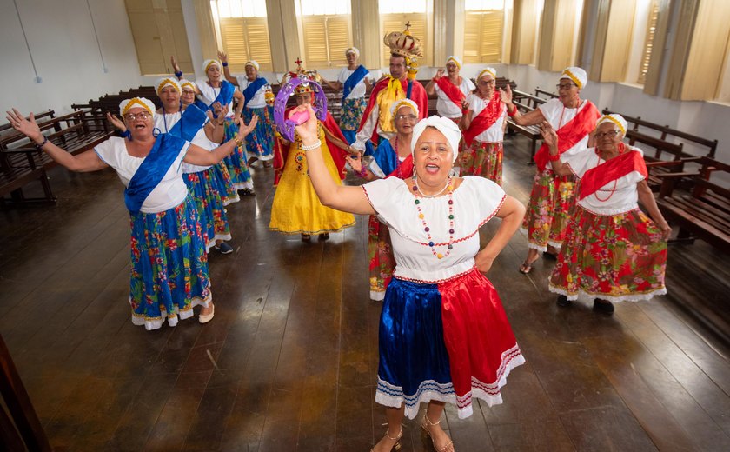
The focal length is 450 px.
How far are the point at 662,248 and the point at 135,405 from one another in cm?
344

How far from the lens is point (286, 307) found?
354cm

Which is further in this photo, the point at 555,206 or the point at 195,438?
the point at 555,206

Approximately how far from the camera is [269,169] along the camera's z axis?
721 centimetres

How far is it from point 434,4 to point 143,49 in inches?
297

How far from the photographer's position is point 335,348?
305cm

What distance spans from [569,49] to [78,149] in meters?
8.63

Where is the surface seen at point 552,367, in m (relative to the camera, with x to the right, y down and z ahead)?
(1.15, 0.87, 2.78)

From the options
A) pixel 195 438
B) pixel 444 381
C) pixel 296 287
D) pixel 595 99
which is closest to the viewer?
pixel 444 381

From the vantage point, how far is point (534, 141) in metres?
6.77

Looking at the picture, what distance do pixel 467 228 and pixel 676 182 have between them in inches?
148

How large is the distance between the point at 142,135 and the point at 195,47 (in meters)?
9.51

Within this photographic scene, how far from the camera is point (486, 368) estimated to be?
1.96 meters

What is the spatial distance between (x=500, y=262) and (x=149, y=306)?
290 centimetres

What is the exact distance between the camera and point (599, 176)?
9.80 ft

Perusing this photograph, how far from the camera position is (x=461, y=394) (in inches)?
77.0

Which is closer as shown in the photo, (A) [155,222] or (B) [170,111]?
(A) [155,222]

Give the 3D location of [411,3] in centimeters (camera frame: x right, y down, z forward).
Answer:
(116, -555, 1127)

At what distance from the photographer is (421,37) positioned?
11.6 meters

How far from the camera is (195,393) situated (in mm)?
2717

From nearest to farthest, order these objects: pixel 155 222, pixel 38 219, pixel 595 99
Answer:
pixel 155 222 → pixel 38 219 → pixel 595 99

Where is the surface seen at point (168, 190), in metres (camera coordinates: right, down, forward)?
(-1.29, -0.23, 2.96)
